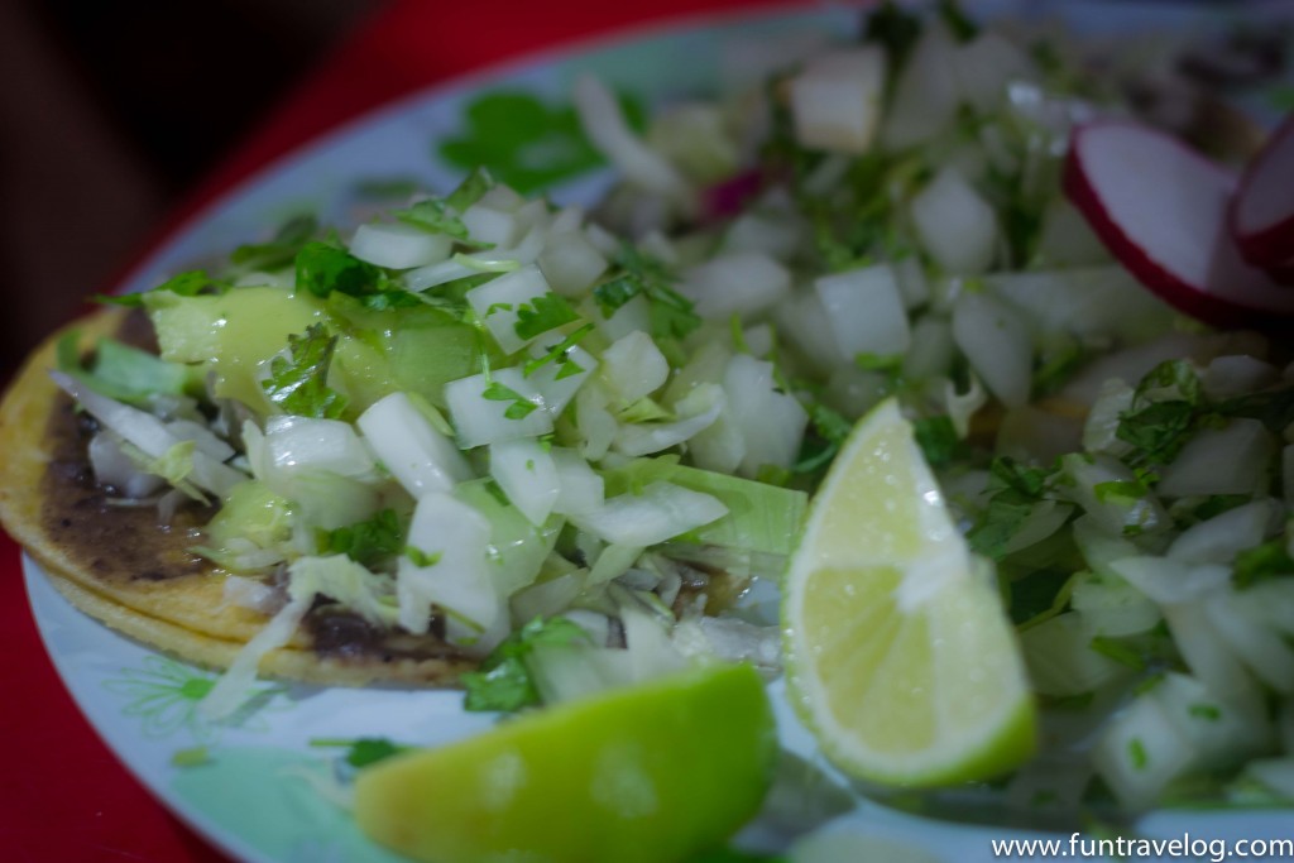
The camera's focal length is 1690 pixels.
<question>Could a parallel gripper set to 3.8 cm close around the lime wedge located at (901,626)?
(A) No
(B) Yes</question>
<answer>B</answer>
